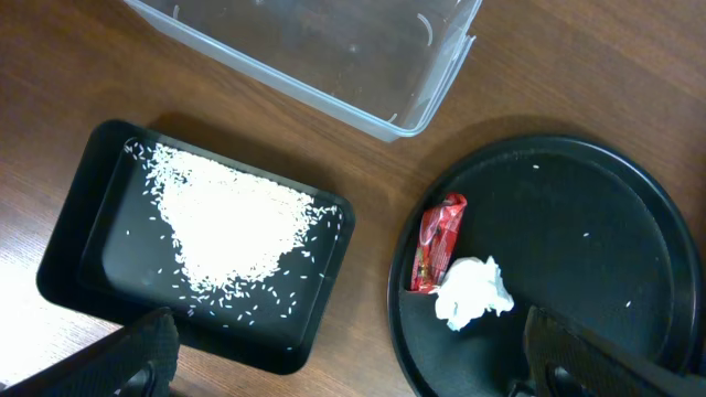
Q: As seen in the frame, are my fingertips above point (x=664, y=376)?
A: Yes
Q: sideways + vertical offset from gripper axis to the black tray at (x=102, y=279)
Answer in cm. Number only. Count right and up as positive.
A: (-26.4, -16.7)
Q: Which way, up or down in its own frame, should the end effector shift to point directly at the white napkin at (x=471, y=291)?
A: down
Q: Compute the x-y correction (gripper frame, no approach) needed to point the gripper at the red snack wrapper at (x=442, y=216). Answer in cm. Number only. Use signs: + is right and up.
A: (9.3, -10.9)
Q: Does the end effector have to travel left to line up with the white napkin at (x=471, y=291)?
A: No
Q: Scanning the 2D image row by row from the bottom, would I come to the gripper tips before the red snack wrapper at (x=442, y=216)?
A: Yes
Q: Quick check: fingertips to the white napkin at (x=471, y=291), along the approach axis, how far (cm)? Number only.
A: 22.1
